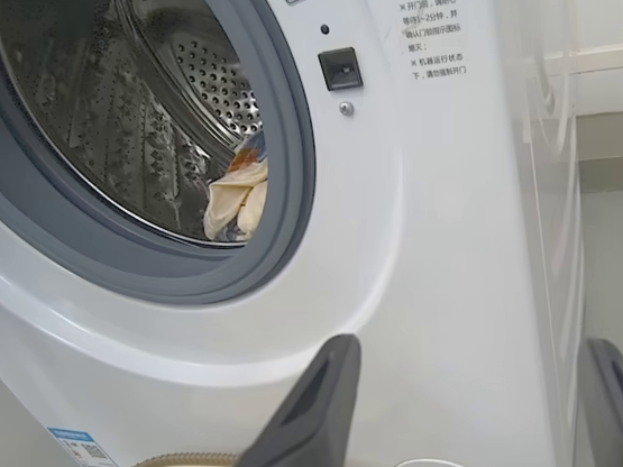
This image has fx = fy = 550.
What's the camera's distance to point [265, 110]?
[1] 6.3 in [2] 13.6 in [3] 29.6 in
[2] 13.6 in

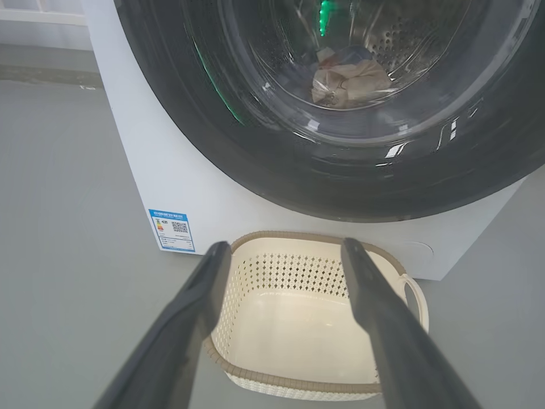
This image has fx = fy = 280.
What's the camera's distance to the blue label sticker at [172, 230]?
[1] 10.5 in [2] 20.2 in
[2] 20.2 in

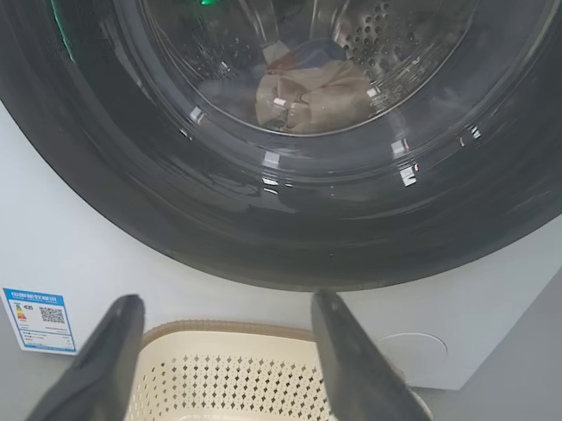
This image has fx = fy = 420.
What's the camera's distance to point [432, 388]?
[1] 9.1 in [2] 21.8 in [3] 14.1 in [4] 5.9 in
[2] 21.8 in

